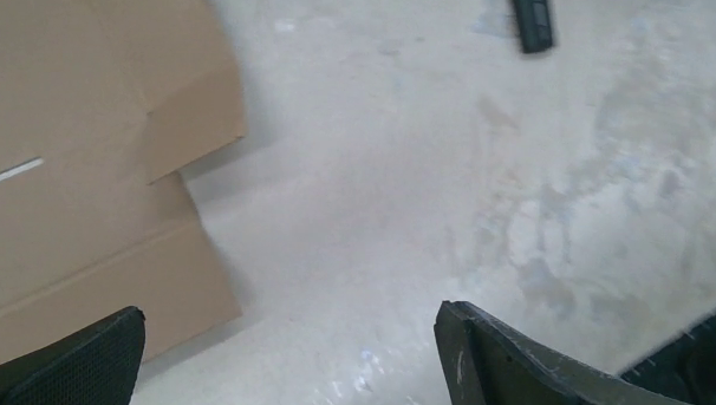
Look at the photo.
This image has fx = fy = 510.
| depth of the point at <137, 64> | 27.6 cm |
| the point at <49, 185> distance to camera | 25.8 cm |
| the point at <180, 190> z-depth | 27.7 cm |
